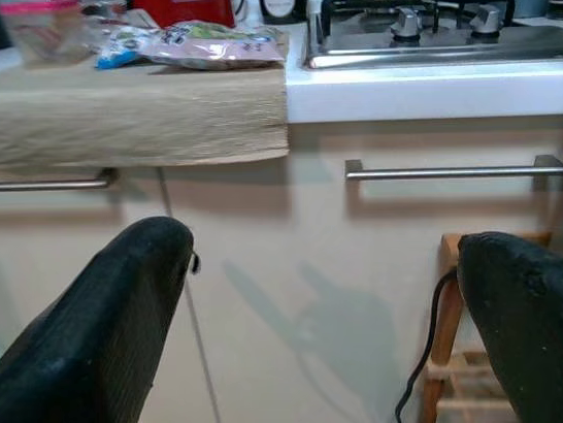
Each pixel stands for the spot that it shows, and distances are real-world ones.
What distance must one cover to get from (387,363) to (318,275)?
0.547 ft

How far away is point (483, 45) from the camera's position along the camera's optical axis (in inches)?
14.91

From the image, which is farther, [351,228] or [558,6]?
[558,6]

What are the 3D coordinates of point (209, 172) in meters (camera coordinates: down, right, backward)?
(-0.038, -0.070, -0.405)

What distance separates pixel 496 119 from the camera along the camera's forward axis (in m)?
0.355

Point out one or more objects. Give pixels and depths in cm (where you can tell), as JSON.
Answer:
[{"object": "cupboard handle", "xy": [457, 171], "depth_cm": 36.9}, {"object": "gas stove", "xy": [446, 34]}]

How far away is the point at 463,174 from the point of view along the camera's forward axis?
0.369m

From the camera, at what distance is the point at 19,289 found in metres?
0.496

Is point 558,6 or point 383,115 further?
point 558,6

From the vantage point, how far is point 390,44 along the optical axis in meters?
0.400

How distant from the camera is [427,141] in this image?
0.372 metres

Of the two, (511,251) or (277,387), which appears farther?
(277,387)

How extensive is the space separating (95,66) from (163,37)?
3.64 inches

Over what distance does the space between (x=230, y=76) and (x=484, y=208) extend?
10.80 inches

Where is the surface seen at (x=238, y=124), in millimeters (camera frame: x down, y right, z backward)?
(-74, -37, -353)

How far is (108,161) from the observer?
1.252ft

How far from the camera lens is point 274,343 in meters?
0.525
